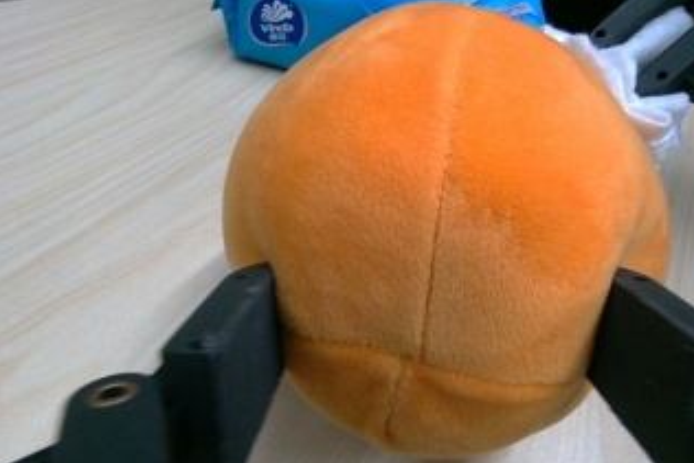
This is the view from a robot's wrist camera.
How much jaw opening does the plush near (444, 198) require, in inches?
2.9in.
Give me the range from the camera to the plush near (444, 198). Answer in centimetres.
7.7cm.
